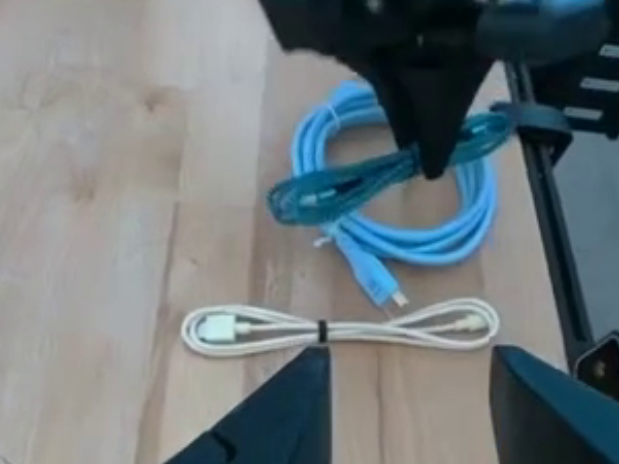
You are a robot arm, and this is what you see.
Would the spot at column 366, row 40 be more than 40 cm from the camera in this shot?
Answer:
No.
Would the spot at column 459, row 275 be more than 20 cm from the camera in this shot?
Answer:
Yes.
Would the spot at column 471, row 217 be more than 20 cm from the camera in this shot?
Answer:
Yes.
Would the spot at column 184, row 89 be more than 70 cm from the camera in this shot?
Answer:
No.
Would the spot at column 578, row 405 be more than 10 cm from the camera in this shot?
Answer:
No.
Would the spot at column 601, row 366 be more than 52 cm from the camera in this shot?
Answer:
No.
